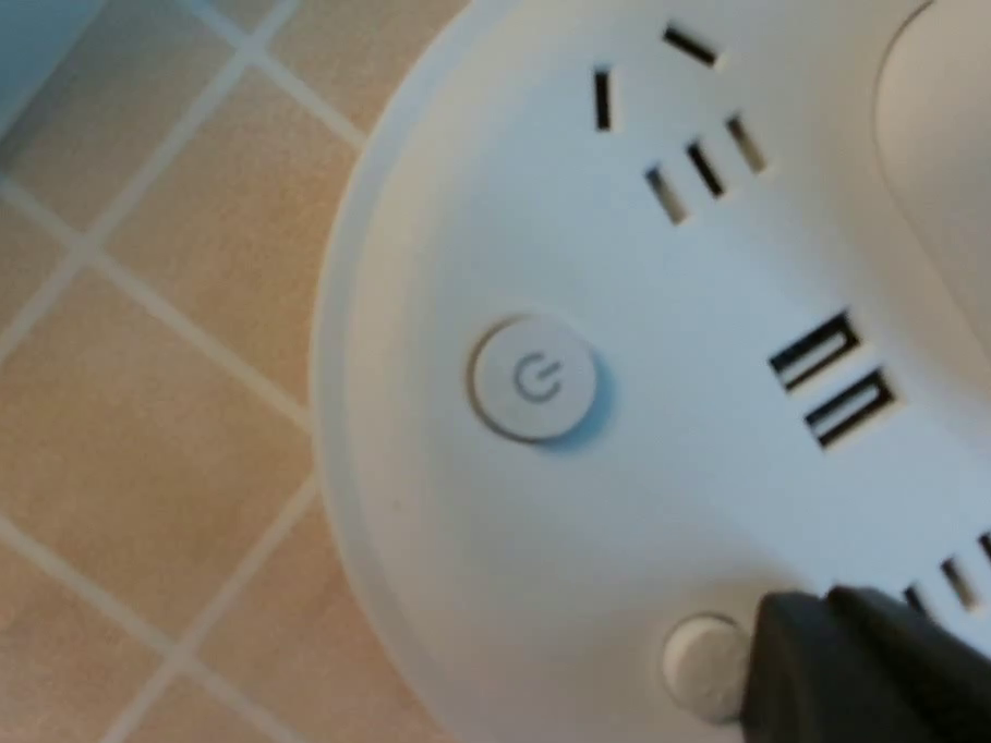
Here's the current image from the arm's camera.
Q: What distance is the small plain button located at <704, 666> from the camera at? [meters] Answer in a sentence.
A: In this image, the depth of the small plain button located at <704, 666> is roughly 0.116 m.
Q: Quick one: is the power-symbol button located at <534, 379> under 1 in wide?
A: yes
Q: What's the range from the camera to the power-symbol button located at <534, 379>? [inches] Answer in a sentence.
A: The distance between the lens and the power-symbol button located at <534, 379> is 4.5 in.
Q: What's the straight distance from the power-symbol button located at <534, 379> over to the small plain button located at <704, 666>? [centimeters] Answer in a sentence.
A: distance from the power-symbol button located at <534, 379> to the small plain button located at <704, 666> is roughly 3.9 cm
